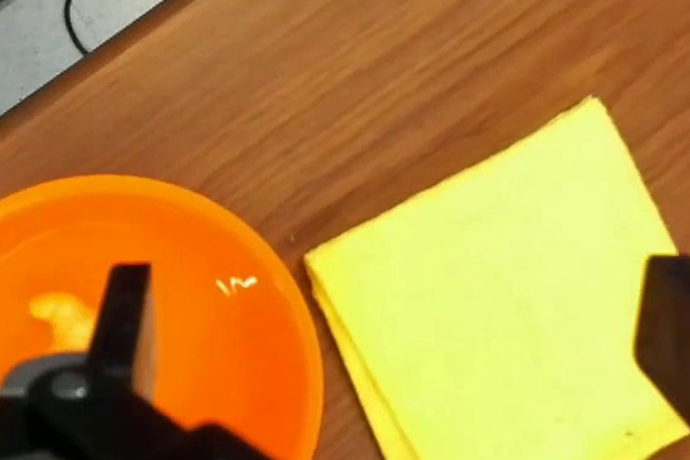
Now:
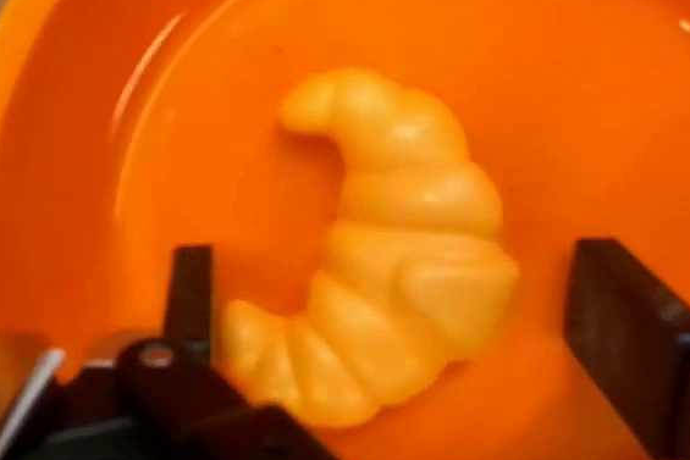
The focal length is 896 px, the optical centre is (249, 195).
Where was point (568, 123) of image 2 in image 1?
[166, 326]
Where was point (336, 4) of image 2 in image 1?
[65, 259]
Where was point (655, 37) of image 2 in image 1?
[207, 293]
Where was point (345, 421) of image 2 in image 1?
hidden
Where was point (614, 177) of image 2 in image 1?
[184, 353]
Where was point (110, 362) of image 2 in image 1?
on the gripper
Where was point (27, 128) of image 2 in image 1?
out of view
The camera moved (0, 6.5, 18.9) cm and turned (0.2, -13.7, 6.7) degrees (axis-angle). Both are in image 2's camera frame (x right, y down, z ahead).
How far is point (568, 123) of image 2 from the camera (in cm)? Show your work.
Match in image 1: (166, 326)
Lens distortion: small
Without the rotation = (166, 326) rotated by (-0.2, 13.7, -6.7) degrees = (397, 327)
Parallax in y = 327 − 123 = 204 px
Pixels from centre = 327 − 195 = 132 px
Depth = (focal length × move down − pixels from centre × move ahead) / parallax = (896 × 6.5 − 132 × 18.9) / 204 = (5824 − 2494.8) / 204 = 3329.2 / 204 = 16.3 cm
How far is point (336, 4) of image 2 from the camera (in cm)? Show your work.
Match in image 1: (65, 259)
Lens distortion: small
Without the rotation = (65, 259) rotated by (-0.2, 13.7, -6.7) degrees = (290, 269)
Parallax in y = 269 − 4 = 265 px
Pixels from centre = 269 − 195 = 74 px
Depth = (focal length × move down − pixels from centre × move ahead) / parallax = (896 × 6.5 − 74 × 18.9) / 265 = (5824 − 1398.6) / 265 = 4425.4 / 265 = 16.7 cm
